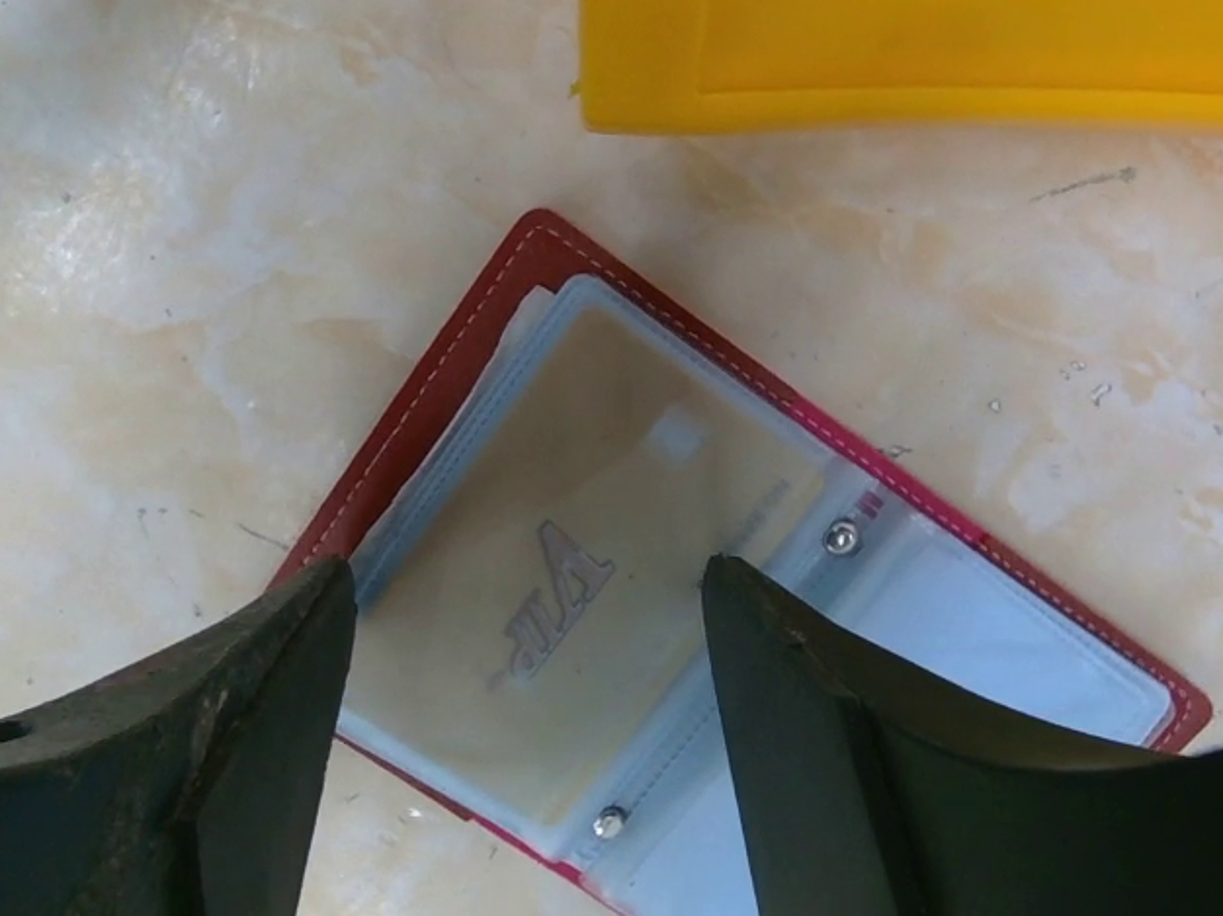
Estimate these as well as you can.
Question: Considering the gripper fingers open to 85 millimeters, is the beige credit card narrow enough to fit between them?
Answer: Yes

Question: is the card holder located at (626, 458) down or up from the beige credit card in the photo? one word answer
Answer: up

